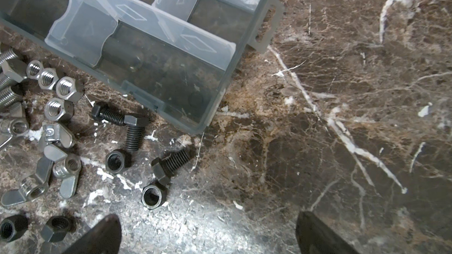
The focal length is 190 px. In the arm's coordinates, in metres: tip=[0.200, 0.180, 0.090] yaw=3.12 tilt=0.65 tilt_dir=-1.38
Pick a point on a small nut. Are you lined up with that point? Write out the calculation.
Small nut: at (70, 88)
Going straight down, the gripper lands at: (222, 189)
Gap right in the image ≈ -0.168 m
Gap up in the image ≈ 0.100 m
Image right, in the arm's axes = (cos(yaw), sin(yaw)) = (cos(3.12), sin(3.12)) = (-1.000, 0.022)
Image up, in the arm's axes = (-sin(yaw), cos(yaw)) = (-0.022, -1.000)
Move = gap right · image right + gap up · image up = -0.168 · (-1.000, 0.022) + 0.100 · (-0.022, -1.000) = (0.166, -0.104) m
Target = tip + move = (0.200, 0.180) + (0.166, -0.104) = (0.366, 0.076) m
Length of the move = √(0.166² + (-0.104)²) = 0.196 m
Lined up (within 0.02 m)? 0.196 ≥ 0.02, so no
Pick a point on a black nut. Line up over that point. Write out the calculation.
Black nut: at (14, 224)
Going straight down, the gripper lands at: (222, 189)
Gap right in the image ≈ -0.209 m
Gap up in the image ≈ -0.034 m
Image right, in the arm's axes = (cos(yaw), sin(yaw)) = (cos(3.12), sin(3.12)) = (-1.000, 0.022)
Image up, in the arm's axes = (-sin(yaw), cos(yaw)) = (-0.022, -1.000)
Move = gap right · image right + gap up · image up = -0.209 · (-1.000, 0.022) + (-0.034) · (-0.022, -1.000) = (0.210, 0.029) m
Target = tip + move = (0.200, 0.180) + (0.210, 0.029) = (0.410, 0.209) m
Length of the move = √(0.210² + 0.029²) = 0.212 m
Lined up before the move (within 0.02 m)? 0.212 ≥ 0.02, so no
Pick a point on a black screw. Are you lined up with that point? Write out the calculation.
Black screw: at (136, 121)
Going straight down, the gripper lands at: (222, 189)
Gap right in the image ≈ -0.076 m
Gap up in the image ≈ 0.059 m
Image right, in the arm's axes = (cos(yaw), sin(yaw)) = (cos(3.12), sin(3.12)) = (-1.000, 0.022)
Image up, in the arm's axes = (-sin(yaw), cos(yaw)) = (-0.022, -1.000)
Move = gap right · image right + gap up · image up = -0.076 · (-1.000, 0.022) + 0.059 · (-0.022, -1.000) = (0.075, -0.061) m
Target = tip + move = (0.200, 0.180) + (0.075, -0.061) = (0.275, 0.119) m
Length of the move = √(0.075² + (-0.061)²) = 0.097 m
Lined up (within 0.02 m)? 0.097 ≥ 0.02, so no
